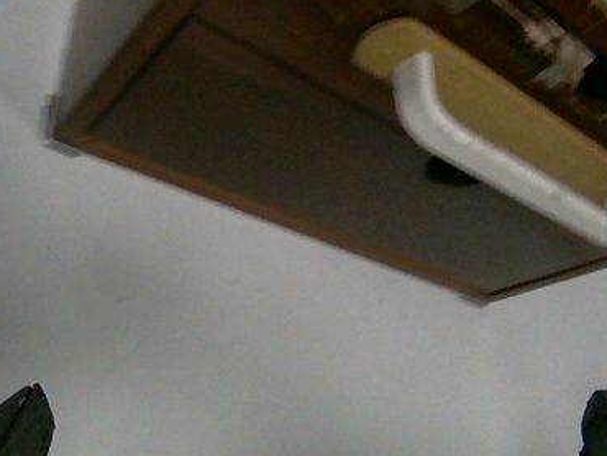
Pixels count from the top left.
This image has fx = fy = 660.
- the spot at pixel (66, 281)-the spot at pixel (271, 312) closer to camera: spot at pixel (66, 281)
- depth to the spot at pixel (127, 364) (millimetres): 308
- nearer the camera, the spot at pixel (141, 223) or the spot at pixel (174, 46): spot at pixel (174, 46)
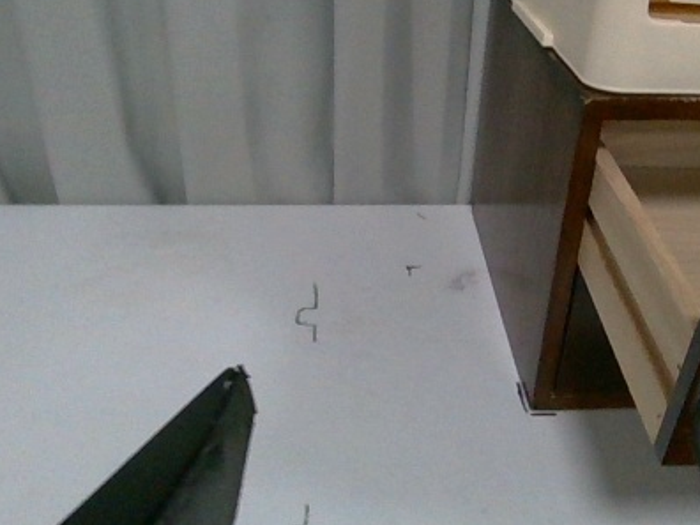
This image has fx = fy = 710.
- the spot at pixel (566, 271)-the spot at pixel (250, 204) closer to camera: spot at pixel (566, 271)
- depth to the spot at pixel (258, 213) (millimetres): 692
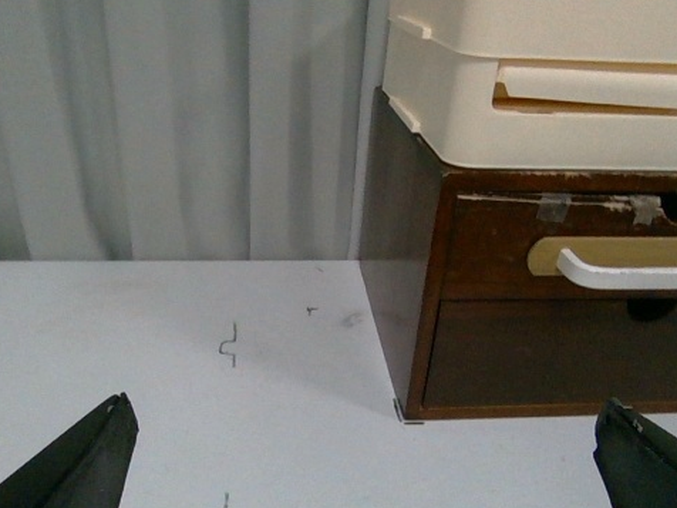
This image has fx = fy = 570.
- the spot at pixel (88, 444)-the spot at pixel (613, 44) closer to camera: spot at pixel (88, 444)
- depth to the spot at pixel (276, 315) (millimetres): 601
